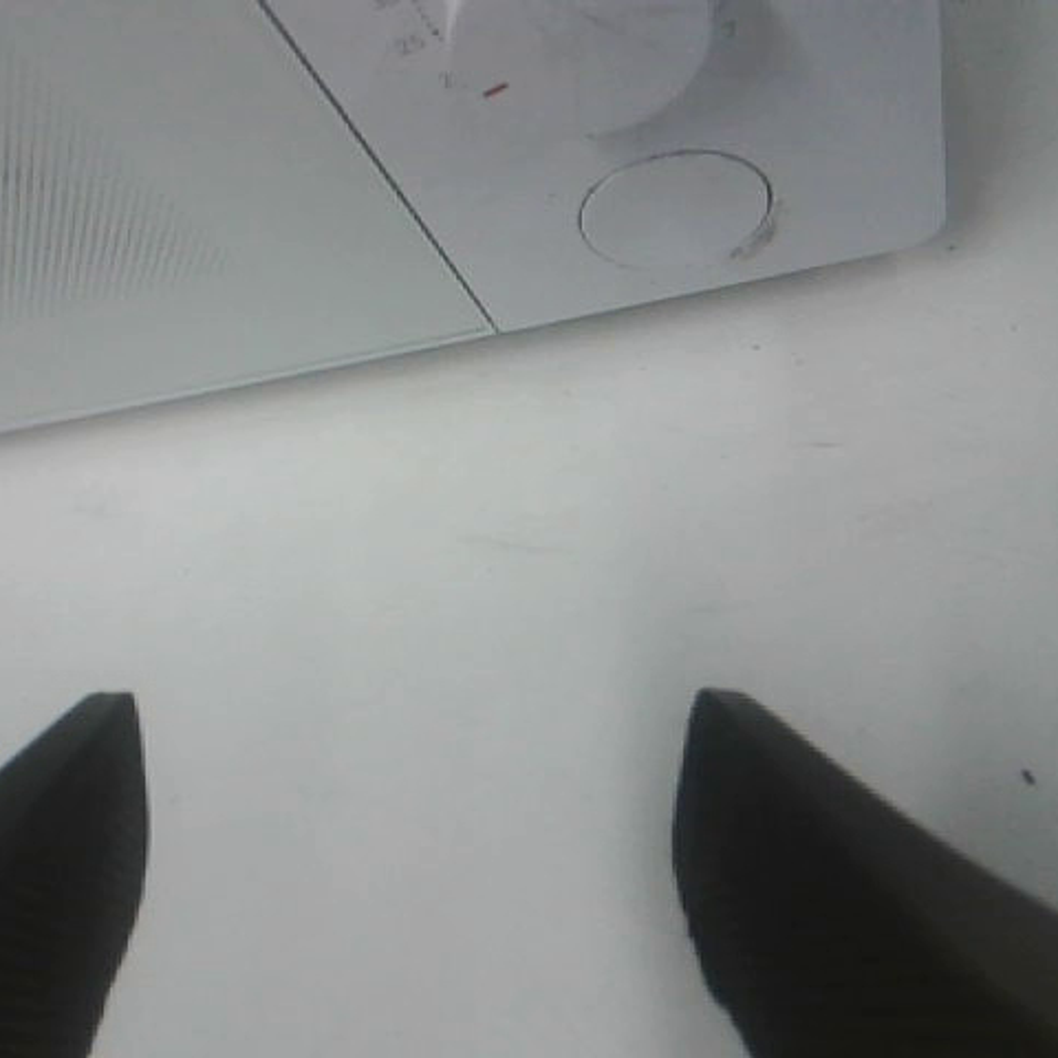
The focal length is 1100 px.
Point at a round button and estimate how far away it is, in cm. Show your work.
Position in the image: (677, 210)
Edges: (578, 217), (769, 204)
Apparent span = sqrt((769 - 578)**2 + (217 - 204)**2) = 191 px
True span ~ 3.6 cm
Distance from the camera = focal length * true span / apparent span = 1100 * 3.6 / 191 = 20.7 cm
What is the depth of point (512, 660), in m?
0.24
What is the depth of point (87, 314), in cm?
25.7
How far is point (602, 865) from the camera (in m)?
0.21
